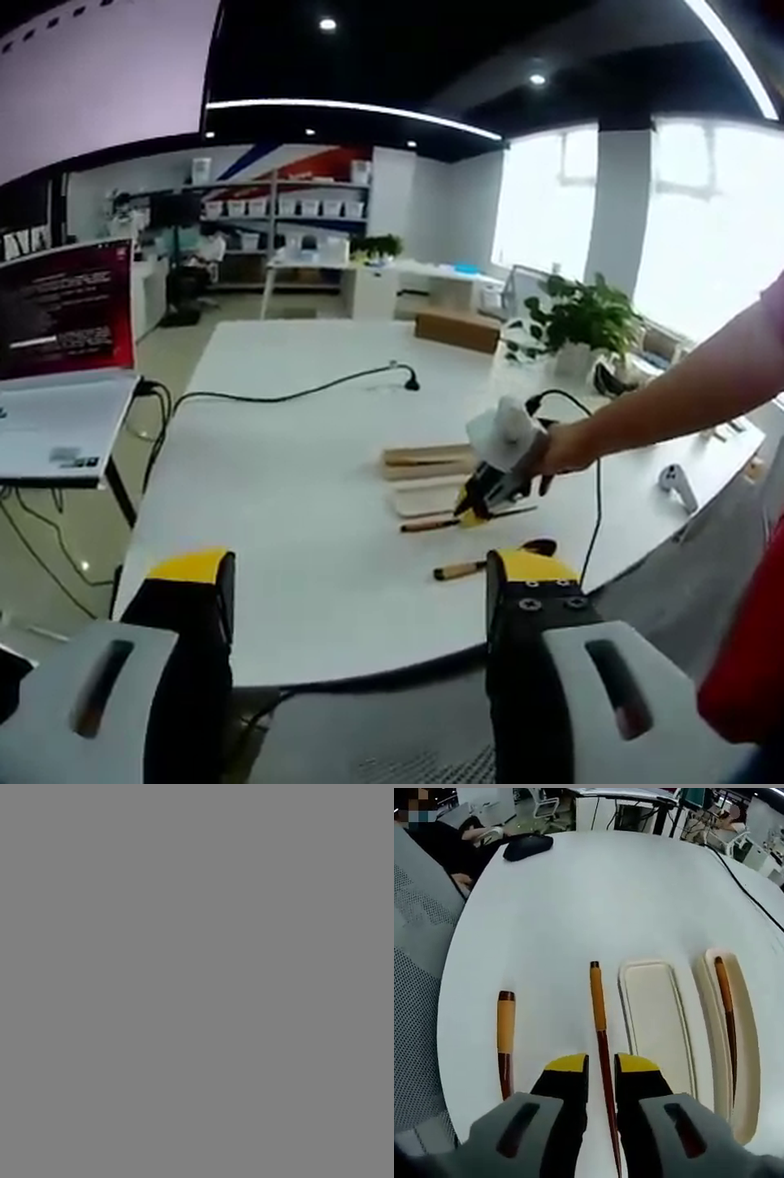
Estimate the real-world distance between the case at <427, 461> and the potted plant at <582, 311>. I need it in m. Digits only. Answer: 0.81
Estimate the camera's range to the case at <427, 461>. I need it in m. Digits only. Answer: 0.57
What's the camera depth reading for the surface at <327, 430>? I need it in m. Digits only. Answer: 0.63
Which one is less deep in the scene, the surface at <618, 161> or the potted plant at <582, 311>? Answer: potted plant at <582, 311>
